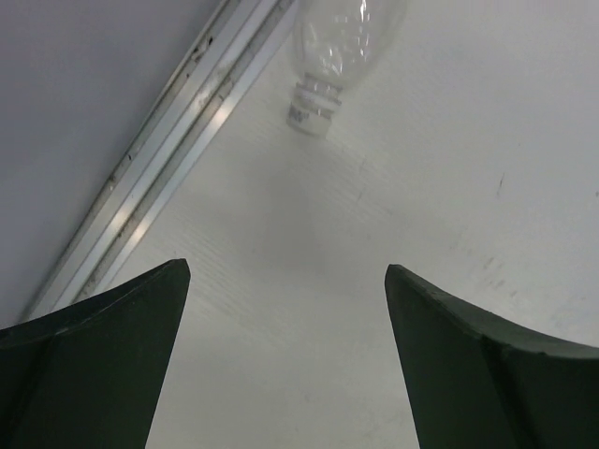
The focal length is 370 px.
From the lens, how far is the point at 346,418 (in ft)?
1.01

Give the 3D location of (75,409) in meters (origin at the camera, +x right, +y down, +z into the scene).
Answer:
(-0.047, 0.038, 0.077)

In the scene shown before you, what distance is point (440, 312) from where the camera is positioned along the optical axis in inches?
3.70

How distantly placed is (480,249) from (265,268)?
0.17m

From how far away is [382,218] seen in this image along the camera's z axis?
0.911ft

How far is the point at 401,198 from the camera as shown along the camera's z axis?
0.28m

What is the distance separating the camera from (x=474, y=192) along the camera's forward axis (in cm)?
27.7

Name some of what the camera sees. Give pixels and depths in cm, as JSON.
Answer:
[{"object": "bottle", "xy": [329, 51], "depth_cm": 25.3}, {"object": "metal rail", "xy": [159, 178], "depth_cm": 26.6}]

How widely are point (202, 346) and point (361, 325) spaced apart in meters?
0.13

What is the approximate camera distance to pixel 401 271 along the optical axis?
0.436 feet

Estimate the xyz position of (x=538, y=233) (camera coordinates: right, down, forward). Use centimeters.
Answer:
(18.9, 0.4, 28.6)

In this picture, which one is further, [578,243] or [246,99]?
[578,243]

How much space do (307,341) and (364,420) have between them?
88mm

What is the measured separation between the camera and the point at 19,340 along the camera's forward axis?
0.07 m

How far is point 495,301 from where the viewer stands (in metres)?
0.29

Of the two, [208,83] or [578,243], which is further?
[578,243]

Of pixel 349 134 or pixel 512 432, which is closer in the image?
pixel 512 432

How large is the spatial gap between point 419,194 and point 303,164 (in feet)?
0.29
